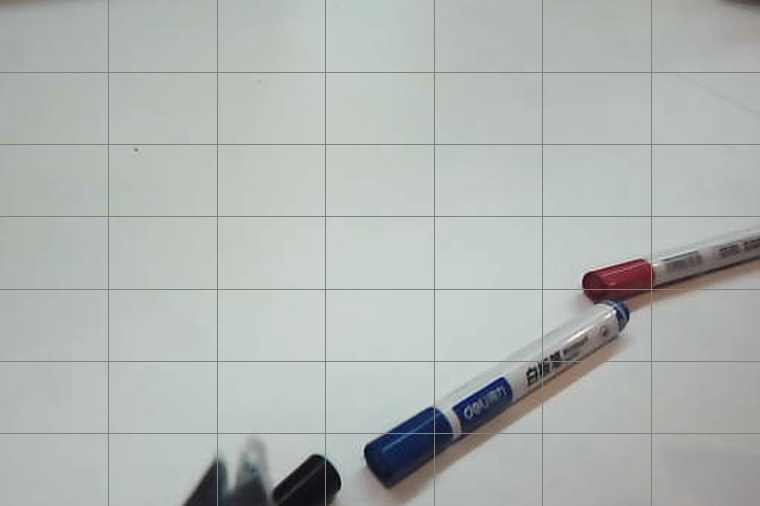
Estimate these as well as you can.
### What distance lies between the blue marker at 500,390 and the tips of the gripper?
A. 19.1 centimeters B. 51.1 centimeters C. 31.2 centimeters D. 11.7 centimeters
A

